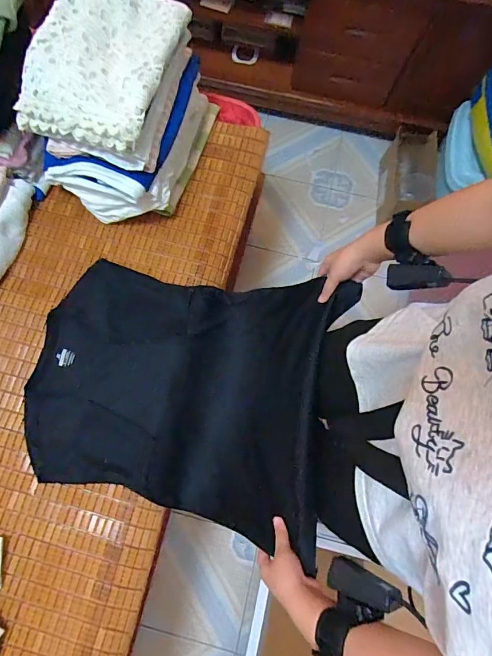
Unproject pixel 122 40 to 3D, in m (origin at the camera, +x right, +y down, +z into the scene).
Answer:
(-0.215, -0.495, 0.637)

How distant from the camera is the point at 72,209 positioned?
2.673 ft

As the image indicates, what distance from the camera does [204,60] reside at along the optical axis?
4.729ft

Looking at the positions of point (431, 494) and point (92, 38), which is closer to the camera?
point (431, 494)

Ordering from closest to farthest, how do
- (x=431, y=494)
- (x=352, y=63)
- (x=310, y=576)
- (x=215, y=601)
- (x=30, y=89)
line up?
(x=431, y=494) → (x=310, y=576) → (x=30, y=89) → (x=215, y=601) → (x=352, y=63)

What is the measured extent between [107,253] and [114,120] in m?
0.275

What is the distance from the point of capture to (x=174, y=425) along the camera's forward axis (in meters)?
0.712

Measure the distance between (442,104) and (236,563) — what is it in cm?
175.7

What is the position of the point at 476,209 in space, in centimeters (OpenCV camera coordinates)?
(23.1, -12.0, 40.7)

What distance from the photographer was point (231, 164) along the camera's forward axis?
87.6 centimetres

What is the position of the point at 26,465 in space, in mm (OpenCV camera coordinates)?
(-410, 254, 693)

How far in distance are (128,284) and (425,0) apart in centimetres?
120.3

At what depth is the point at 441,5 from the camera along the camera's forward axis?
114.9cm

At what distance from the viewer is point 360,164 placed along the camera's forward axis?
161.3cm

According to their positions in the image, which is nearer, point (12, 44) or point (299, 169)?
point (12, 44)

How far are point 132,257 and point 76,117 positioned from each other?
278 millimetres

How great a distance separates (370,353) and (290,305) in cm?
28.9

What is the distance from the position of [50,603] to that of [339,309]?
70.6 cm

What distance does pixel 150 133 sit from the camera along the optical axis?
65.6cm

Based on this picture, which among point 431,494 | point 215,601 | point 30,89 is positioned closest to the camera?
point 431,494

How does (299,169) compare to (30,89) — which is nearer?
(30,89)

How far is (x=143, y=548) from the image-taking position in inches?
26.86

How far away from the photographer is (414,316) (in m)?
0.451
